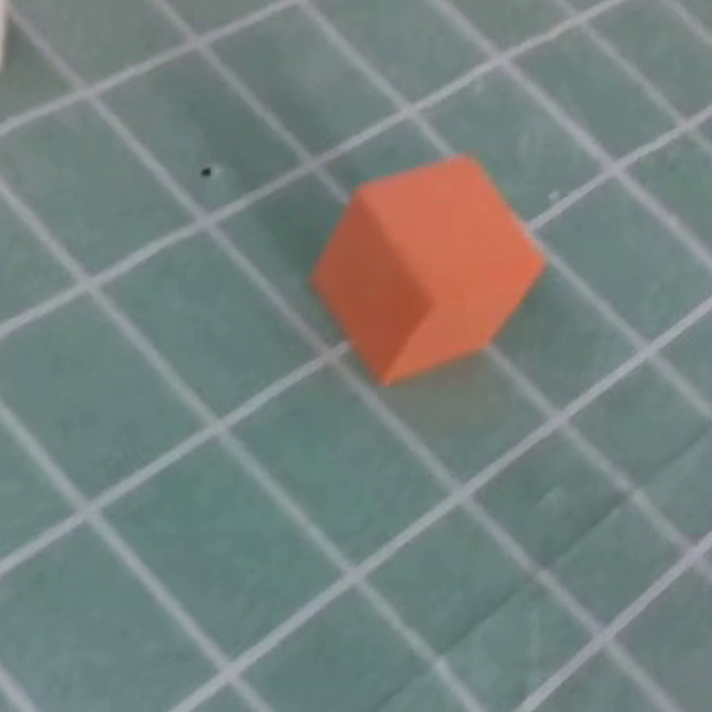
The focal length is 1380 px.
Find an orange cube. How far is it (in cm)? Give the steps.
Pixel: (429, 264)
Edges: (336, 319), (511, 210)
Apparent size = sqrt((511 - 336)^2 + (319 - 210)^2) = 206 px
Actual size: about 5.0 cm
Depth = focal length * actual size / apparent size = 1380 * 5.0 / 206 = 33.5 cm
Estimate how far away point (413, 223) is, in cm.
32.8
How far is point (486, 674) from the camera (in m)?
0.321
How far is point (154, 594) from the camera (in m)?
0.307
